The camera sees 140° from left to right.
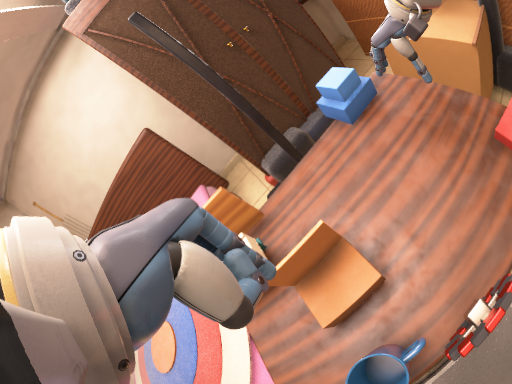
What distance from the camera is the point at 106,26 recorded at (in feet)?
2.437

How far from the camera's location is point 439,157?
0.304 m

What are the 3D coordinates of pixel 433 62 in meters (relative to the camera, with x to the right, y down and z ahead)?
(0.948, -0.692, 0.675)

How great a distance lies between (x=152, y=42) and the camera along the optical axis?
928mm

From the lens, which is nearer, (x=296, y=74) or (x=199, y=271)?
(x=199, y=271)

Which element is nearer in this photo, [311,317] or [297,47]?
[311,317]

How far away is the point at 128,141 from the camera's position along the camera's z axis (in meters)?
1.942

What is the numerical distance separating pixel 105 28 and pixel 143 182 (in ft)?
4.177

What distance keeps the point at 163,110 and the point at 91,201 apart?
4.720 feet

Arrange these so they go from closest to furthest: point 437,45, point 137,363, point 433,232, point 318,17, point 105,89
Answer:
1. point 433,232
2. point 437,45
3. point 137,363
4. point 105,89
5. point 318,17

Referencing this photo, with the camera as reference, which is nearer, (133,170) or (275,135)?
(275,135)

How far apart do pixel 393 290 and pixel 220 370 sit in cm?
80.6

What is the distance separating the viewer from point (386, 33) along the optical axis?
0.194 m

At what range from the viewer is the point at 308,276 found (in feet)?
1.163

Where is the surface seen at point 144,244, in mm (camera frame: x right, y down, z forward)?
(-38, 18, 63)

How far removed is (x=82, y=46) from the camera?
1.222 metres

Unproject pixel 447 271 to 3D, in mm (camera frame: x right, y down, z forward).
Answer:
(308, 128, 219)

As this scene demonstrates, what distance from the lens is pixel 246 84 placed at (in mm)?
1295

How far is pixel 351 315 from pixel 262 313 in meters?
0.211

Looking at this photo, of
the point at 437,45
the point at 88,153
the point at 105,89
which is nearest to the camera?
the point at 437,45

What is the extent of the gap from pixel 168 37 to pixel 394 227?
2.943 ft

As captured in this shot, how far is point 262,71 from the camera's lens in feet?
4.219

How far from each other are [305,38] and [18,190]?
3.639 metres
